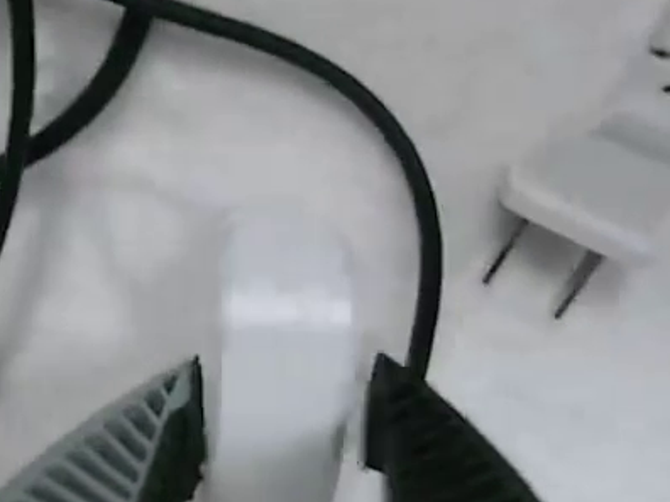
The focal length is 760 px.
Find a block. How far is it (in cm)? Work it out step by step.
Location: (278, 345)
Edges: (220, 374), (355, 386)
Size in the image = √((355 − 220)² + (386 − 374)²) = 136 px
Actual size ≈ 1.9 cm
Distance = focal length × actual size ÷ size in the image = 760 × 1.9 ÷ 136 = 10.6 cm
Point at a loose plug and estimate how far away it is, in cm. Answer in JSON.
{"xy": [596, 188], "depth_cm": 11.3}
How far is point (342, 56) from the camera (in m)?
0.124
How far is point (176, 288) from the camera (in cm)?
13.9
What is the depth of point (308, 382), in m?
0.103
